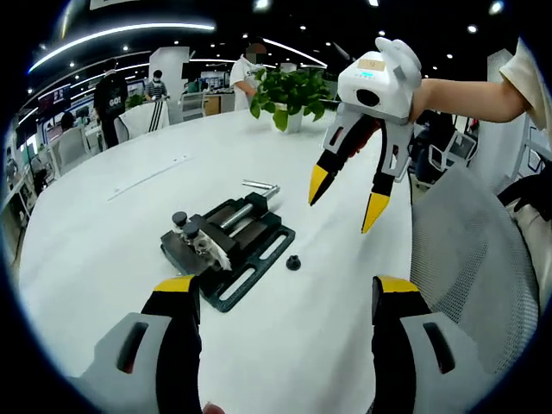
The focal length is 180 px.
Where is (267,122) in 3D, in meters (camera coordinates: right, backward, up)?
(-0.079, -0.929, 0.425)

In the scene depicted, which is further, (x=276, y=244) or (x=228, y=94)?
(x=228, y=94)

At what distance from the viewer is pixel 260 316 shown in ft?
0.532

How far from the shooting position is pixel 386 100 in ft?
0.394

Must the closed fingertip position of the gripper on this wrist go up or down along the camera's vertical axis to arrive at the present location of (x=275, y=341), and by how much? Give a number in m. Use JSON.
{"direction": "down", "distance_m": 0.080}

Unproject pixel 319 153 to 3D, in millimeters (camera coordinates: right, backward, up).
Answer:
(120, -568, 151)

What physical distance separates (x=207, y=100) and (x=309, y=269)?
17.221 feet

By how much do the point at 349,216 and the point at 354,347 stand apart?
0.226m

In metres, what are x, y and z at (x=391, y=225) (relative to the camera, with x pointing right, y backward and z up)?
(0.206, -0.299, -0.047)

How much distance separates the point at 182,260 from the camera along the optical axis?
161 mm

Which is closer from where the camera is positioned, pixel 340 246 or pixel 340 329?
pixel 340 329

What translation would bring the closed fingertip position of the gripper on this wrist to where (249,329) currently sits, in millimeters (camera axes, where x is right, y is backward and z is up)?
(-37, -32, -72)

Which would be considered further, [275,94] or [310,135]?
[310,135]

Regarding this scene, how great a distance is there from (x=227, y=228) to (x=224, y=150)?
39.1 cm

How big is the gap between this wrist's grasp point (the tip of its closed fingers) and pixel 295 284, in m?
0.094

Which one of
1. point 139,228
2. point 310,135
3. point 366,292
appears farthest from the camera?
point 310,135

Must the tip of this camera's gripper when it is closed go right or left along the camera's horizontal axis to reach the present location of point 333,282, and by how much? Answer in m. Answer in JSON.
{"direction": "right", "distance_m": 0.060}

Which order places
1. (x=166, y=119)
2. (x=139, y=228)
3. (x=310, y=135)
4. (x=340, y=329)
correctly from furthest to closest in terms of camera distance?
(x=166, y=119) > (x=310, y=135) > (x=139, y=228) > (x=340, y=329)

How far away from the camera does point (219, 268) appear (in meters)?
0.174

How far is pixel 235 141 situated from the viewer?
2.019 ft

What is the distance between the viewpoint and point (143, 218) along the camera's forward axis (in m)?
0.259

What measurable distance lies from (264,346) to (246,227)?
0.151 m

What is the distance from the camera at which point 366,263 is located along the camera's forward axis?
228 millimetres

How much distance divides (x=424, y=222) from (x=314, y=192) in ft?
0.859

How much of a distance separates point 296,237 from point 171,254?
0.172 meters

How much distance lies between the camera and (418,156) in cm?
205.5

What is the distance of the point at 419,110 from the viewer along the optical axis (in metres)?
0.148
